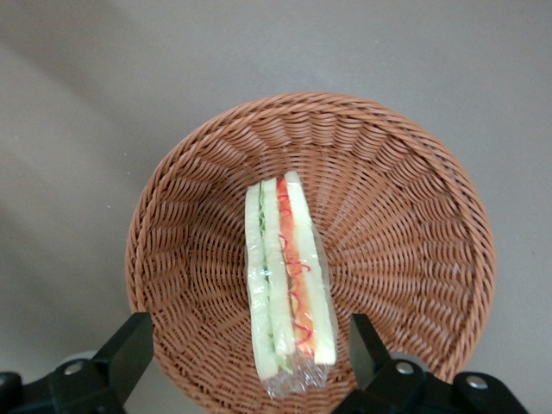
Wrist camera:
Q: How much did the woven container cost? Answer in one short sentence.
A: I can't tell its price from the photo.
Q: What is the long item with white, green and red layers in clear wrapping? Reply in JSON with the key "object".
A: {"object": "sandwich"}
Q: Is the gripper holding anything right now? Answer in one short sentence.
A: No, its black jaws are open with nothing held between them.
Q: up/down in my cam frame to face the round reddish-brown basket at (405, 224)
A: up
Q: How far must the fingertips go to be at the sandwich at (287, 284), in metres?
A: 0.062m
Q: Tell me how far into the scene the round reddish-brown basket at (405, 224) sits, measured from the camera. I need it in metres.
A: 0.295m
